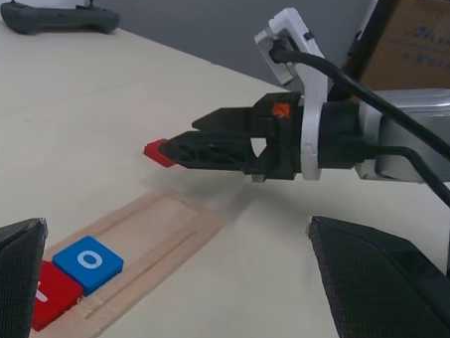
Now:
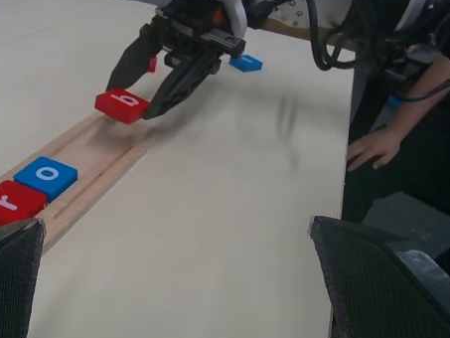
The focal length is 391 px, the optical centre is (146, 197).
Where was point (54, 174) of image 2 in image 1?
[97, 261]
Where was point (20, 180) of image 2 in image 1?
[59, 264]
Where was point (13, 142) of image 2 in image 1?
[65, 209]
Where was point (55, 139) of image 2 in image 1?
[108, 214]
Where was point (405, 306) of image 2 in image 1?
on the gripper
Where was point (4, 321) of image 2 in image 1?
on the gripper
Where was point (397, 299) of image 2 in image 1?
on the gripper
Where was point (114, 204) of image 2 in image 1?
[157, 306]
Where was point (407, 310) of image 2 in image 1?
on the gripper
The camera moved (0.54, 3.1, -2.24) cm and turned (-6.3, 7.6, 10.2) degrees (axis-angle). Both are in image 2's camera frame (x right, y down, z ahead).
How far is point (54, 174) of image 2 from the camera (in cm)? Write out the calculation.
In image 1: (97, 261)
Lens distortion: small
With the camera's turn undone = (97, 261) rotated by (6.3, -7.6, -10.2) degrees = (53, 231)
Shift in y = 231 - 174 = 57 px
Pixels from centre = 231 - 197 = 34 px
Depth = (focal length * move down - pixels from centre * move ahead) / shift = (391 * 3.1 - 34 * (-2.24)) / 57 = (1212.1 - (-76.16)) / 57 = 1288.26 / 57 = 22.6 cm
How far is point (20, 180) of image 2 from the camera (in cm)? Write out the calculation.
In image 1: (59, 264)
Lens distortion: small
With the camera's turn undone = (59, 264) rotated by (6.3, -7.6, -10.2) degrees = (15, 241)
Shift in y = 241 - 180 = 61 px
Pixels from centre = 241 - 197 = 44 px
Depth = (focal length * move down - pixels from centre * move ahead) / shift = (391 * 3.1 - 44 * (-2.24)) / 61 = (1212.1 - (-98.56)) / 61 = 1310.66 / 61 = 21.5 cm
